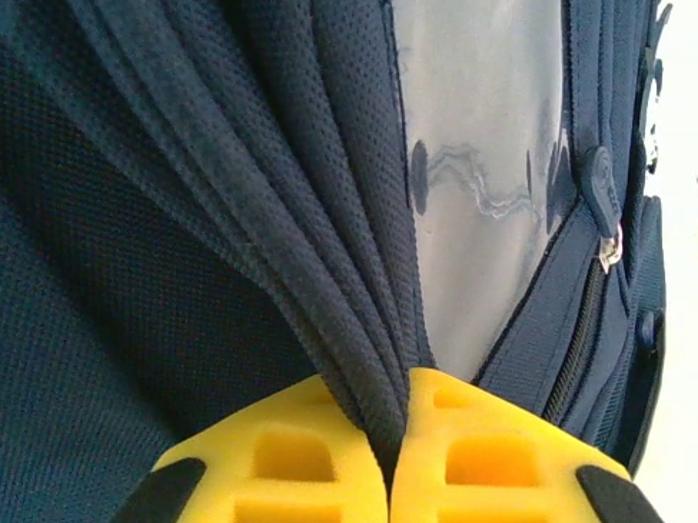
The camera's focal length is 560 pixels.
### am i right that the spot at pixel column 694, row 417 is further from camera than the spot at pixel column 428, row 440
Yes

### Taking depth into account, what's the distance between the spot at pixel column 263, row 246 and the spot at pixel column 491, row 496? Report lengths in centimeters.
3.6 cm

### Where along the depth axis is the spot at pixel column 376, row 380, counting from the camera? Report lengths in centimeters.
7.1 cm

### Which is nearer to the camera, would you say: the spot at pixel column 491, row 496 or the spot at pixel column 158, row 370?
The spot at pixel column 491, row 496

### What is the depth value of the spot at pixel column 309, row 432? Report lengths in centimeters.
7.2 cm

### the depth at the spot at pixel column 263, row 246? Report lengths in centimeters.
6.4 cm

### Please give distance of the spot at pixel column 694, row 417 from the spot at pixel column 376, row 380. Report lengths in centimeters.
70.4 cm

